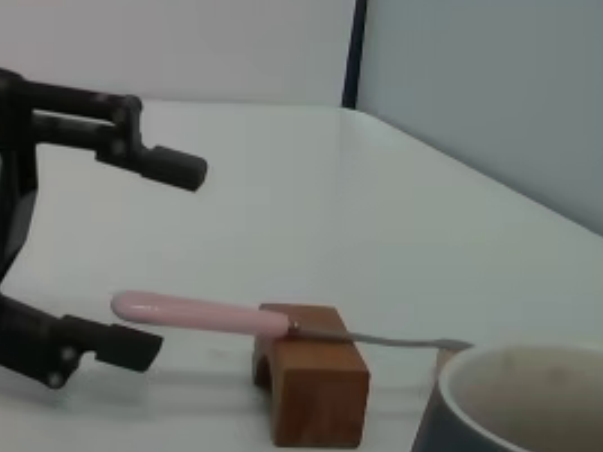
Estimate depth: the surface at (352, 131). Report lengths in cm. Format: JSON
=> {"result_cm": 93.0}
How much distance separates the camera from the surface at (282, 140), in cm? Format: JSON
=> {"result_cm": 87.4}
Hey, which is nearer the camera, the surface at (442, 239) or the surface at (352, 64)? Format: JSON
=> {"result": "surface at (442, 239)"}
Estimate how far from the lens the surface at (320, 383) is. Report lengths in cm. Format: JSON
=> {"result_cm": 45.5}
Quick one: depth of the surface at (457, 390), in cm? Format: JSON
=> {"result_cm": 31.8}
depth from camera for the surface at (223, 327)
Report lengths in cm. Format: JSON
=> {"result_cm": 47.1}
